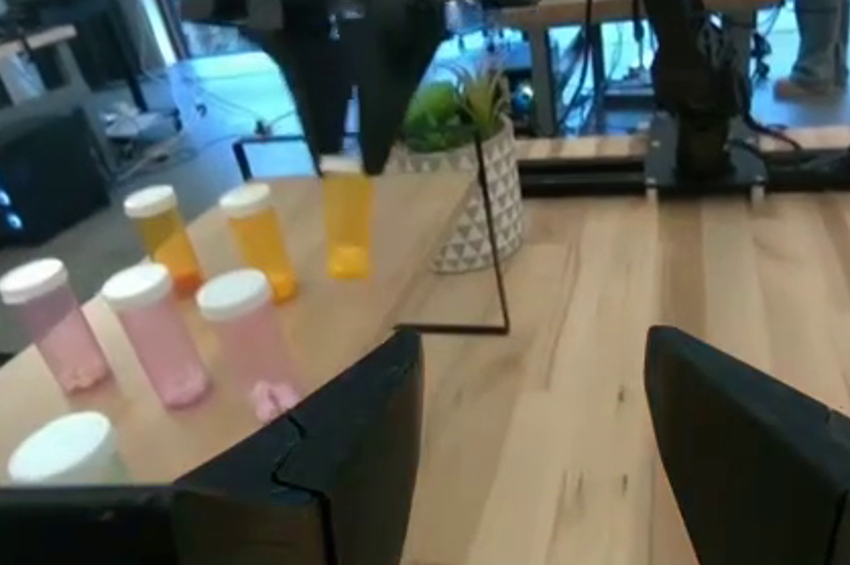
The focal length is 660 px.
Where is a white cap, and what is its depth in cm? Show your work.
Position in the image: (236, 291)
Edges: (202, 310), (266, 278)
Apparent size = sqrt((266 - 202)**2 + (310 - 278)**2) = 72 px
Real size ~ 2.6 cm
Distance = focal length * real size / apparent size = 660 * 2.6 / 72 = 23.8 cm
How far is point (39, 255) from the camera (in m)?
2.784
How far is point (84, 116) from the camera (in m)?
3.071
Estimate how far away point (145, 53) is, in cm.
391.9
